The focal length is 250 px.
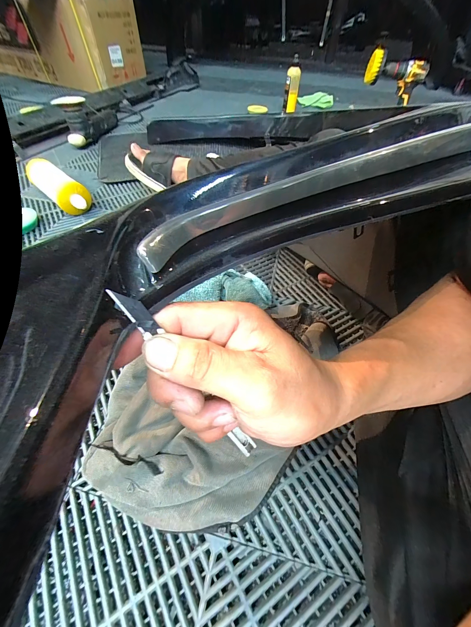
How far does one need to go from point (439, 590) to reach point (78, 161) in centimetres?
124.1

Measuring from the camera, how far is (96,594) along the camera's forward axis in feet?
0.898

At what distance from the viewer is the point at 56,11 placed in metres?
1.118

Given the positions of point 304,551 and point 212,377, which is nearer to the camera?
point 212,377

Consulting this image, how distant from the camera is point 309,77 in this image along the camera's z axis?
5.100 ft

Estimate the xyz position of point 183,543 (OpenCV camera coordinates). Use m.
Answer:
(-0.061, 0.269, 0.296)

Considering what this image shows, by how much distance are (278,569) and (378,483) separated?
14.7 cm

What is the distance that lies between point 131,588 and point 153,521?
0.061 metres

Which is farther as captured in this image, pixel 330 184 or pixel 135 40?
pixel 135 40

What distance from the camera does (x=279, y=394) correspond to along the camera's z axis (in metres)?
0.117

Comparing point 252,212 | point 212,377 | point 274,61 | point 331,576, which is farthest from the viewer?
point 274,61

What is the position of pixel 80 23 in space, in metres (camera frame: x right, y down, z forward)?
(-0.697, -1.311, 1.146)

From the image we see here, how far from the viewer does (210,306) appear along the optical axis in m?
0.142

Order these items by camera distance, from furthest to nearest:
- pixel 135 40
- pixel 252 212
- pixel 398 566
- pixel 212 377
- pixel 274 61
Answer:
pixel 274 61 > pixel 135 40 > pixel 398 566 > pixel 252 212 > pixel 212 377

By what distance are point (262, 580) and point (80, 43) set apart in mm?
1985

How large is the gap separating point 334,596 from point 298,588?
0.039 m

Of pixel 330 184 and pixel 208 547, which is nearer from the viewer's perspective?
pixel 330 184

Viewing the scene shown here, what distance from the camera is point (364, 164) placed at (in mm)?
189

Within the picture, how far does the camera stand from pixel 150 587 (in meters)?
0.274

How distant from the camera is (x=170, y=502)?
299 millimetres

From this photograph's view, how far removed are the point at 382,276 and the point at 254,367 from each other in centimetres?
32.7

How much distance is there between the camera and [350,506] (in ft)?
1.056

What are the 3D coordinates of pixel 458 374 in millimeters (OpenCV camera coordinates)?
(178, 49, 202)
